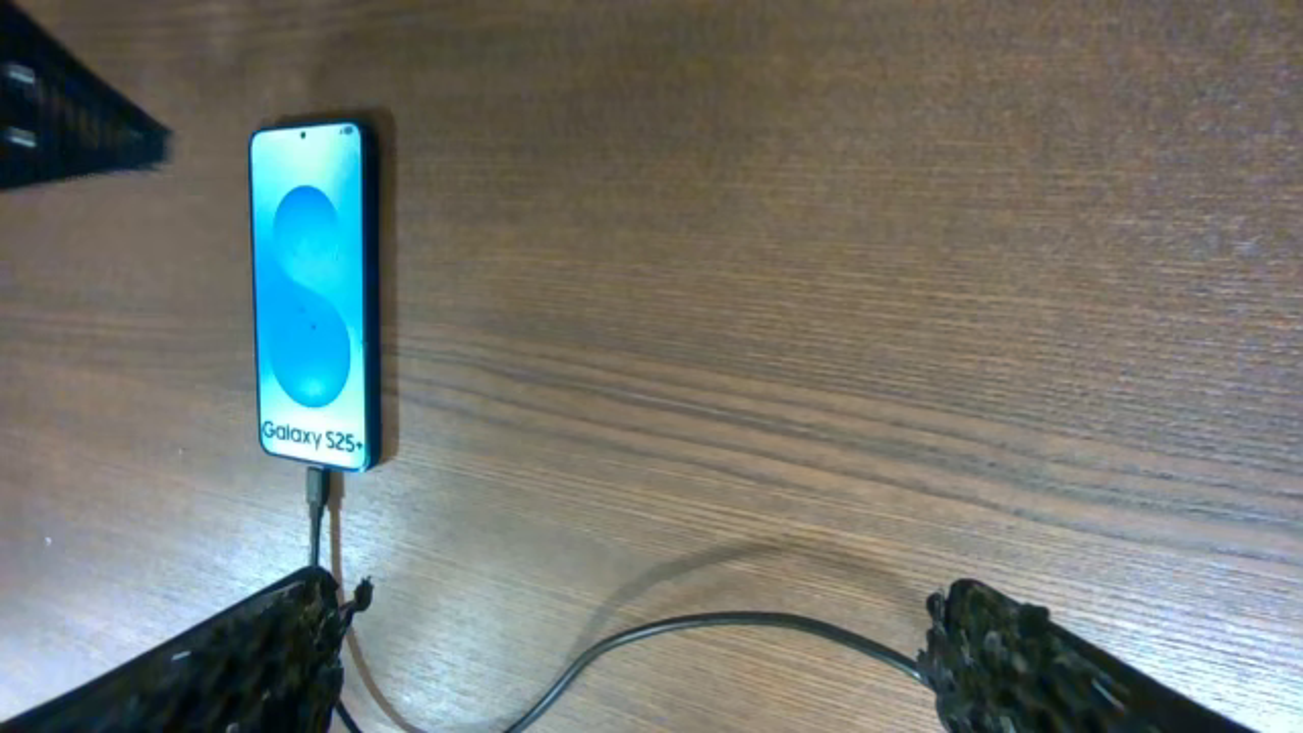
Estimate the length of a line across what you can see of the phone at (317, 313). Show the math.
True size ≈ 15.7 cm
Edge pixels: (311, 125), (322, 465)
Size in pixels = √((322 - 311)² + (465 - 125)²) = 340 px
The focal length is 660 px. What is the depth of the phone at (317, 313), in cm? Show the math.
Distance from the camera = focal length · true size / size in pixels = 660 · 15.7 / 340 = 30.5 cm
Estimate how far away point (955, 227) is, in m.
0.209
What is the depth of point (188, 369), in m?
0.360
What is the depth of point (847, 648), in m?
0.234
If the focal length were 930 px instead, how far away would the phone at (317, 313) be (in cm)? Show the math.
Distance from the camera = focal length · true size / size in pixels = 930 · 15.7 / 340 = 42.9 cm
